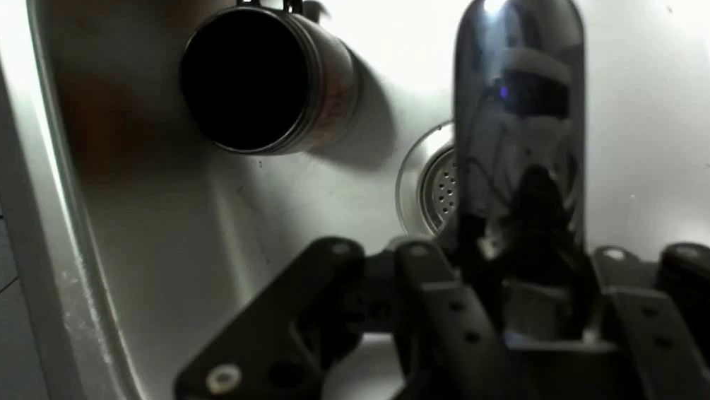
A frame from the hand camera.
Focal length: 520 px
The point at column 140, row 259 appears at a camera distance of 13.2 inches.
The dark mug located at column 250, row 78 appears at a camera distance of 12.1 inches.
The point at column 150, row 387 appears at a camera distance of 12.6 inches.
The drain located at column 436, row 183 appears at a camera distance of 15.6 inches.
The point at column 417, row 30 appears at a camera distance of 15.0 inches.
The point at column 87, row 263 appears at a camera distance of 11.9 inches.
